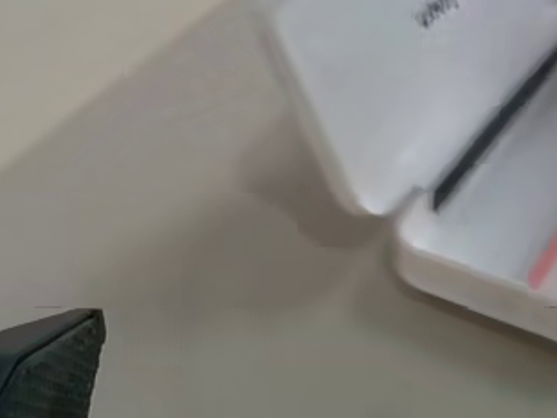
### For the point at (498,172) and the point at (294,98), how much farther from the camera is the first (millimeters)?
59 mm.

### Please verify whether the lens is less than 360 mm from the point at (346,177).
Yes.

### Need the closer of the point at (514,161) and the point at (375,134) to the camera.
The point at (375,134).

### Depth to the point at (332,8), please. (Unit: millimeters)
228 mm.

